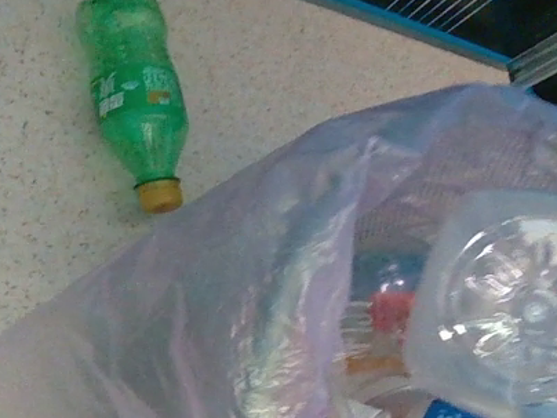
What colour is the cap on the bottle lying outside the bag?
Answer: The cap is a yellowish orange.
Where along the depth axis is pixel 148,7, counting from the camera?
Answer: 39.8 centimeters
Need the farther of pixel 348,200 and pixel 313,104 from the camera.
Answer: Pixel 313,104
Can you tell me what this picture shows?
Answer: A plastic bottle lies on a pale speckled surface beside a translucent bag holding clear plastic containers and other items.
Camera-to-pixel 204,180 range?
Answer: 44.6 centimeters
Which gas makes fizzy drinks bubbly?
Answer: Carbon dioxide
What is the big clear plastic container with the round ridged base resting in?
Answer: It is resting in a translucent plastic bag.
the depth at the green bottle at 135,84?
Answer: 37.2 centimeters
